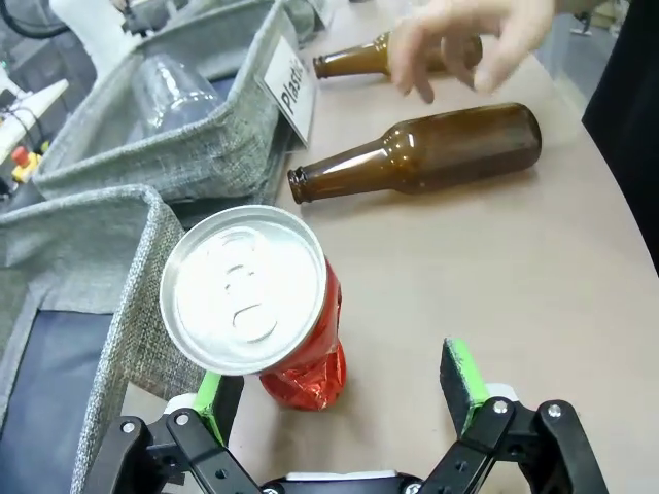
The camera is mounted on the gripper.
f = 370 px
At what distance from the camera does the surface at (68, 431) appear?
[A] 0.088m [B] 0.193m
B
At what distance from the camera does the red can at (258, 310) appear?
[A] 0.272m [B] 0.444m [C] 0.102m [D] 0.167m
C
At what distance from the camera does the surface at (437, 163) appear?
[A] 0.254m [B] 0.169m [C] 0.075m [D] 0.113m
A
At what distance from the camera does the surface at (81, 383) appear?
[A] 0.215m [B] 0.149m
A
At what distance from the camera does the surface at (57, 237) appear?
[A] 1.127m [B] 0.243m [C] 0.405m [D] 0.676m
B
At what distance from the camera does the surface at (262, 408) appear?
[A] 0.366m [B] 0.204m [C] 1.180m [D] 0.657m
B
